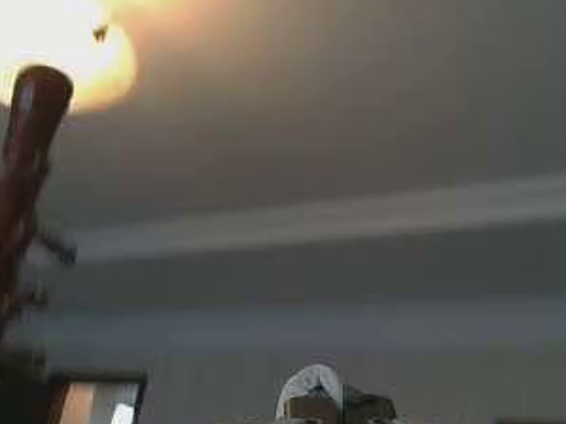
Which has more distance from the camera: the lit ceiling lamp @ [25, 6] or the spot at [315, 78]? the spot at [315, 78]
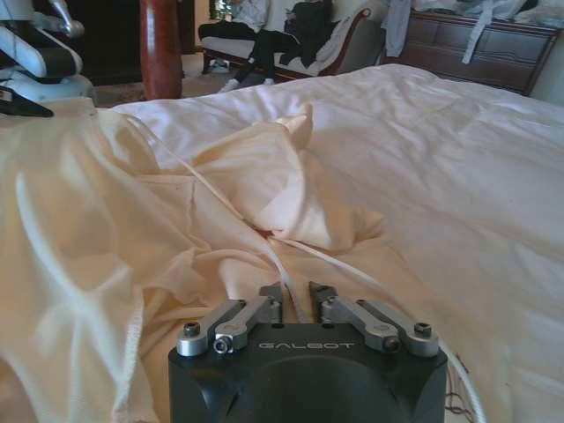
Which has more distance from the camera: the garment @ [220, 194] or the spot at [66, 68]? the spot at [66, 68]
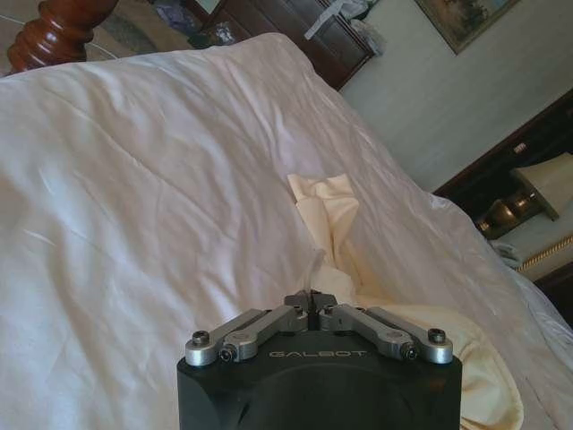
Which has more distance from the camera: the garment @ [329, 215] or the spot at [535, 262]? the spot at [535, 262]
